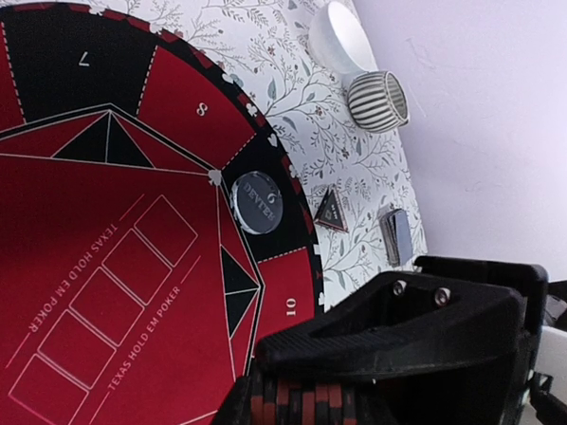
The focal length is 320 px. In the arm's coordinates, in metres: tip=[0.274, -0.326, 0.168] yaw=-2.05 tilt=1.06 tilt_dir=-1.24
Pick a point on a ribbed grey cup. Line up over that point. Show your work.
Ribbed grey cup: at (375, 95)
Spot straight below the gripper: (301, 387)
Offset right in the picture ≈ 0.292 m
Offset up in the picture ≈ 0.320 m
Picture right, in the arm's axes = (cos(yaw), sin(yaw)) = (cos(-2.05), sin(-2.05)) = (-0.461, -0.887)
Picture up, in the arm's axes = (-sin(yaw), cos(yaw)) = (0.887, -0.461)
Move = offset right * picture right + offset up * picture up = 0.292 * (-0.461, -0.887) + 0.320 * (0.887, -0.461) = (0.149, -0.407) m
New position = tip + move = (0.274, -0.326) + (0.149, -0.407) = (0.423, -0.733) m
Length of the move = sqrt(0.149^2 + (-0.407)^2) = 0.433 m
Lined up before the move (within 0.02 m)? 0.433 >= 0.02, so no
